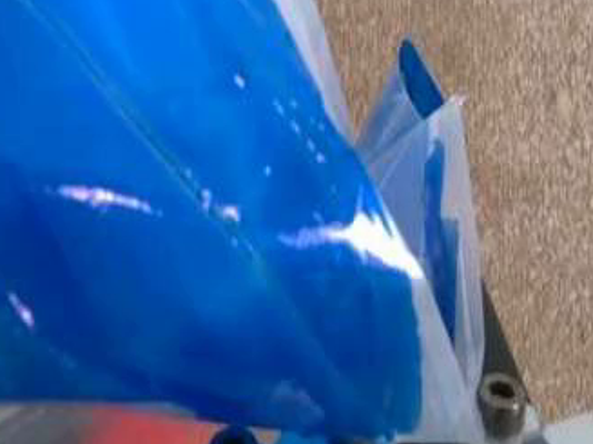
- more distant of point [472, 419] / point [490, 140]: point [490, 140]
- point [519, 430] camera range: 88 mm
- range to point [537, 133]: 332 mm
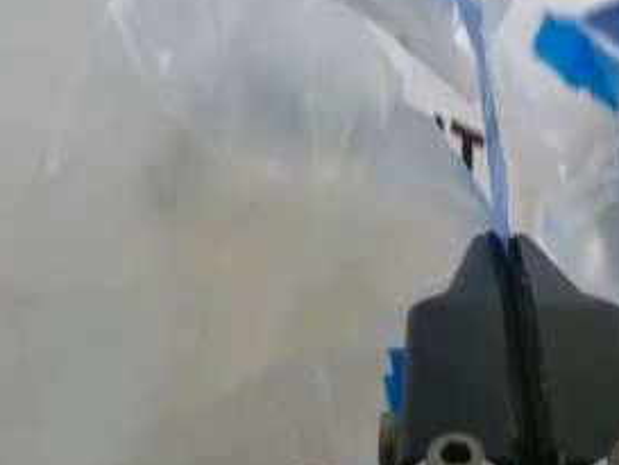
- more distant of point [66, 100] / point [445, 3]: point [66, 100]
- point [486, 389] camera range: 100 mm
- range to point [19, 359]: 555 mm
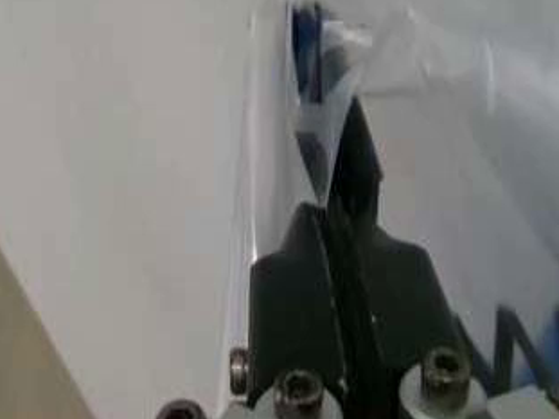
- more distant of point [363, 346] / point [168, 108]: point [168, 108]
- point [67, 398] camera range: 1875 mm
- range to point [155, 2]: 278 mm
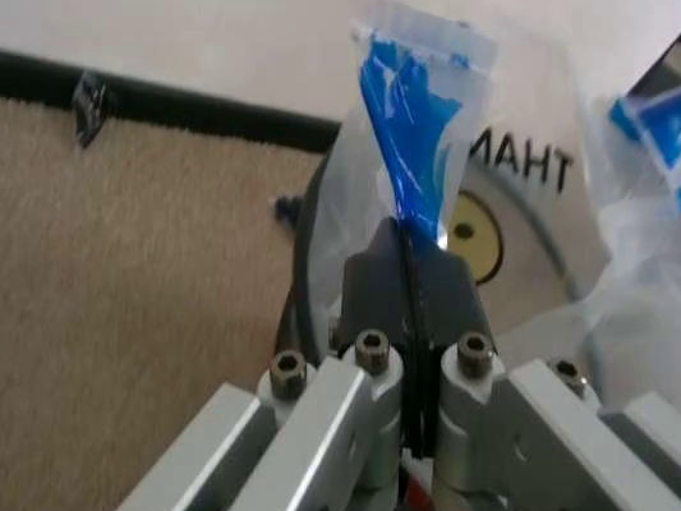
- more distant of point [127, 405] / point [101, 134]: point [101, 134]
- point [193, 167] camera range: 548 mm
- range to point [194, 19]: 466 mm
